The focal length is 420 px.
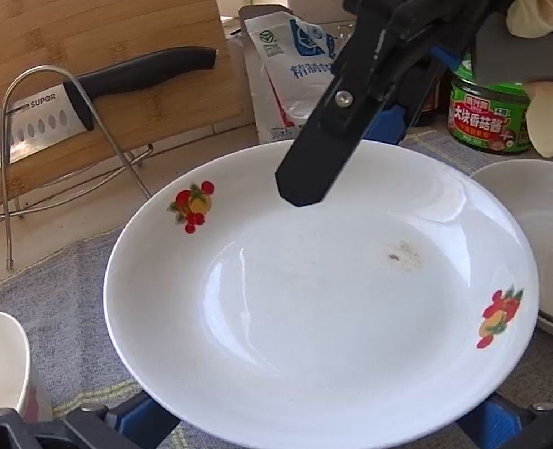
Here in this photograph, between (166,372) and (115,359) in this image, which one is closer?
(166,372)

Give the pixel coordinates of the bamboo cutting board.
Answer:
[52,5]

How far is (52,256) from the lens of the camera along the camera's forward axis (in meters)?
0.320

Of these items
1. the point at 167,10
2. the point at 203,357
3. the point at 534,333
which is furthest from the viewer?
the point at 167,10

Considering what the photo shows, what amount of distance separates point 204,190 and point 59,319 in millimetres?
147

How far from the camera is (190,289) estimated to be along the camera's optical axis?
0.183m

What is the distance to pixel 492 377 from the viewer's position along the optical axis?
0.106 metres

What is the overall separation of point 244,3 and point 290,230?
1.395 ft

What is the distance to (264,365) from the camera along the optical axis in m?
0.153

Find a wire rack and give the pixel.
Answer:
(43, 150)

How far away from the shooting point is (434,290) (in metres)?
0.171

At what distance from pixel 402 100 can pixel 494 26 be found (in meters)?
0.072

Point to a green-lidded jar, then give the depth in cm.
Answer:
(491, 116), 36.0 cm

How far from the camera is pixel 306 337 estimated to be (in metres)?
0.165

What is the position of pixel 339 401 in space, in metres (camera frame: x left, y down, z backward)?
(-0.021, 0.061, -0.136)

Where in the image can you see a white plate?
(319,308)

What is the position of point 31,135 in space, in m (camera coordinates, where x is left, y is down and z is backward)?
(0.203, -0.079, -0.302)

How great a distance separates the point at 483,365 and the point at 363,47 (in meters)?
0.105

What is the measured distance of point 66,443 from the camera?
7.9 centimetres

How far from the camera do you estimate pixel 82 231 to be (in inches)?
13.56
